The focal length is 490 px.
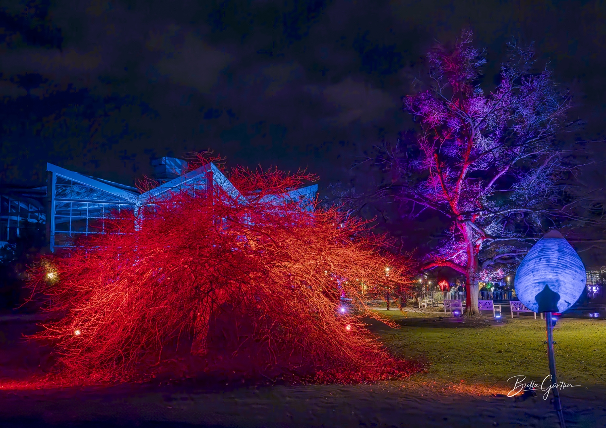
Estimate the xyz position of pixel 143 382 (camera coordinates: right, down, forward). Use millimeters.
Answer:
(-2596, 2740, 7992)

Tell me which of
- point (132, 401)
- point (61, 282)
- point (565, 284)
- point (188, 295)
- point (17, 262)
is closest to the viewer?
point (565, 284)

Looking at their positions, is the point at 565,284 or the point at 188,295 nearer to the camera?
the point at 565,284

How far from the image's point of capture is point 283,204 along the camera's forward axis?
9.36m

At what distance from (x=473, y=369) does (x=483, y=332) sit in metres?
7.26

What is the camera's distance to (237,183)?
9.45m

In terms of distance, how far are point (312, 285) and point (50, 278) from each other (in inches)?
524

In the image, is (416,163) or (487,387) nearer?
(487,387)

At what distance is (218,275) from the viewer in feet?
27.5

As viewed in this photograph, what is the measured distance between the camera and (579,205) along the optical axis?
20.5 metres

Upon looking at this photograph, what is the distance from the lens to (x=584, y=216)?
67.1ft

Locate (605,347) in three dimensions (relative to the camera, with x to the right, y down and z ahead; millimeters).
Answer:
(7578, 3346, 12328)

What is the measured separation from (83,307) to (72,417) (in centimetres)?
311

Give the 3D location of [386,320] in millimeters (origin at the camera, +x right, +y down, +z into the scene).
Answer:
(2149, 2729, 12609)

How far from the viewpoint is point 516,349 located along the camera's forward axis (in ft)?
39.6

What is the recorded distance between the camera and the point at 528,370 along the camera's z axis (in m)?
9.19

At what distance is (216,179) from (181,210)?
1577 mm

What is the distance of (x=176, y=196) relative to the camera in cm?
919

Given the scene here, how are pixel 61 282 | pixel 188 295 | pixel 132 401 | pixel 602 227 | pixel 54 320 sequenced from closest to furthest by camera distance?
pixel 132 401
pixel 188 295
pixel 61 282
pixel 54 320
pixel 602 227

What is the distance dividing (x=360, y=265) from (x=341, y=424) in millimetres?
4240

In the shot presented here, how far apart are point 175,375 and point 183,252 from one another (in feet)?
6.77

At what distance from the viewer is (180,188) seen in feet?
30.3

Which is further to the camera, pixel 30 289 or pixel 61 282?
pixel 30 289
